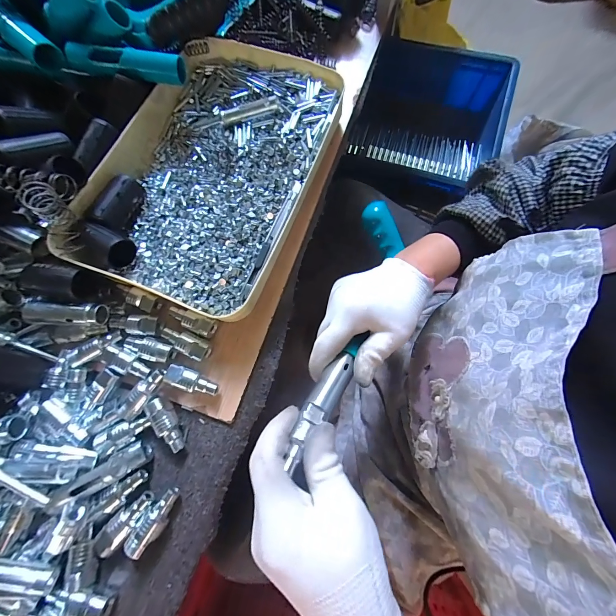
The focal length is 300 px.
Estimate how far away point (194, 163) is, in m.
0.332
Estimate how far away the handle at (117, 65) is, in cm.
34.1
